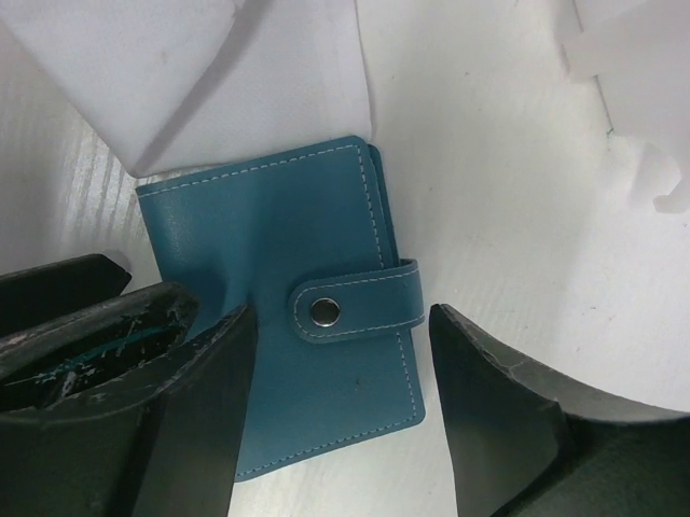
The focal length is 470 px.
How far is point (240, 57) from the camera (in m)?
0.144
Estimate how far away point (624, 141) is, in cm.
17.2
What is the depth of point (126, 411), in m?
0.066
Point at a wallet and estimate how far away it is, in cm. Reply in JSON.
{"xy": [271, 231], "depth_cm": 14.9}
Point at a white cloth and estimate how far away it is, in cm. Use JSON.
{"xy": [207, 81], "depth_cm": 14.3}
